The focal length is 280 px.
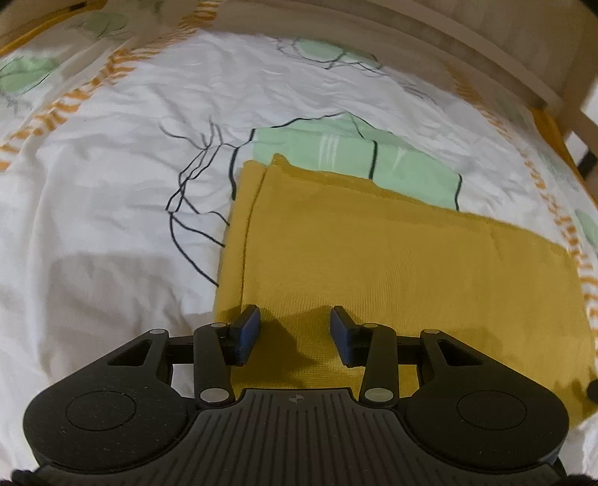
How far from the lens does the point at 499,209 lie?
27.1 cm

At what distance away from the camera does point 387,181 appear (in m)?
0.266

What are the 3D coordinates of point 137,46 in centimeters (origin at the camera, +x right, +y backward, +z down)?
(-34.0, -40.6, -44.1)

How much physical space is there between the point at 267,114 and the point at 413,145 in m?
0.190

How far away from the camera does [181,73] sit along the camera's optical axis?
344 millimetres

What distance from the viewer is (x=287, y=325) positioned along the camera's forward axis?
0.148m

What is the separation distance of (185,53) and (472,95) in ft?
2.518

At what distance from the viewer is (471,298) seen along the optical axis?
182mm

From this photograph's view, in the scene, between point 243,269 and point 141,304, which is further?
point 243,269

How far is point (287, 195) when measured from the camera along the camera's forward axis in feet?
0.696

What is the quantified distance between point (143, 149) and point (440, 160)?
1.123 ft

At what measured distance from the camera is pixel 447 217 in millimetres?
234

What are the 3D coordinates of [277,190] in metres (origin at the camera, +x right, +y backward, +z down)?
(-0.014, -0.213, -0.046)

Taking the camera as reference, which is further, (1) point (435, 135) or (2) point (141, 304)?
(1) point (435, 135)

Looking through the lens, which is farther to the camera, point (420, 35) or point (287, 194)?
point (420, 35)

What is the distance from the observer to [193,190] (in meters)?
0.208

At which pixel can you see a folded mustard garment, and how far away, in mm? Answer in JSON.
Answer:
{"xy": [392, 262], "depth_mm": 189}

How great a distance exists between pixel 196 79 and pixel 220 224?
29.4 centimetres
